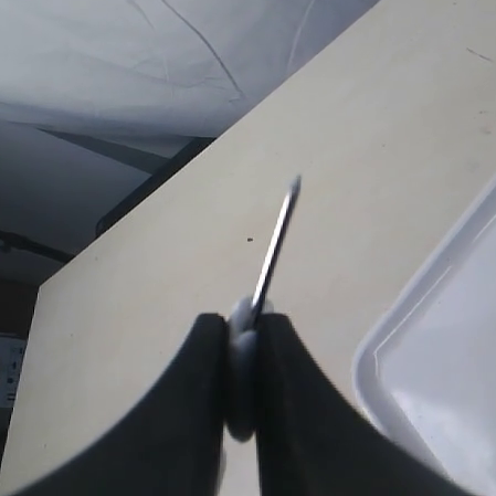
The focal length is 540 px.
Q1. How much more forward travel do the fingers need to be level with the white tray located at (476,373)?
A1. Around 18cm

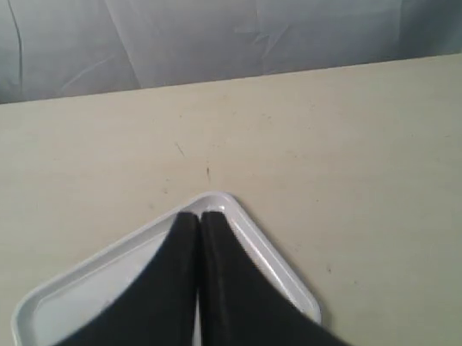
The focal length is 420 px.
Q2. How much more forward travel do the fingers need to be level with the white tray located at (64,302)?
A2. Around 25cm

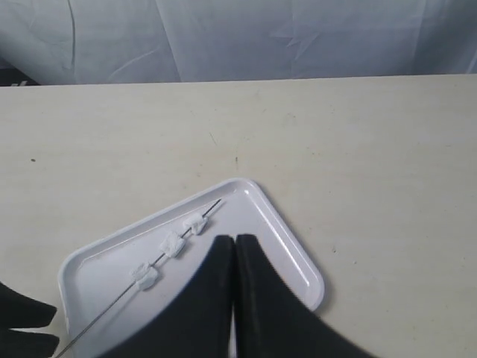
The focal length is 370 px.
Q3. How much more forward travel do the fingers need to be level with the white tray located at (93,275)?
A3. Around 26cm

